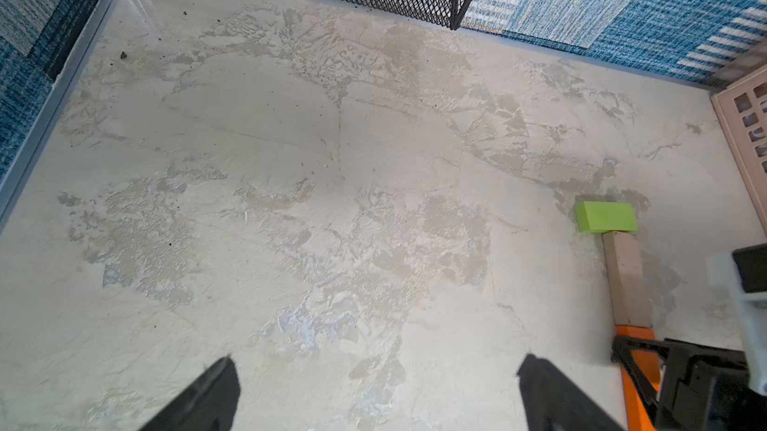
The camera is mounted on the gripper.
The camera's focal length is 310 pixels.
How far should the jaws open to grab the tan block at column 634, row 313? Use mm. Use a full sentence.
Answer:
A gripper closing on the tan block at column 634, row 313 needs an opening of about 35 millimeters.
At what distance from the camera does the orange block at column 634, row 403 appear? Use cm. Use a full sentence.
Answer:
The orange block at column 634, row 403 appears at a camera distance of 28.6 centimeters.
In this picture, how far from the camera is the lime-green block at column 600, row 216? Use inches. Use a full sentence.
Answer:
From the viewpoint of this photo, the lime-green block at column 600, row 216 is 13.2 inches away.
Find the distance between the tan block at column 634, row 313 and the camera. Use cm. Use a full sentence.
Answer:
The tan block at column 634, row 313 lies at roughly 30.9 centimeters from the camera.
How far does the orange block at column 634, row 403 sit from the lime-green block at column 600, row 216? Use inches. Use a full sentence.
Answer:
The real-world distance between the lime-green block at column 600, row 216 and the orange block at column 634, row 403 is approximately 6.6 inches.
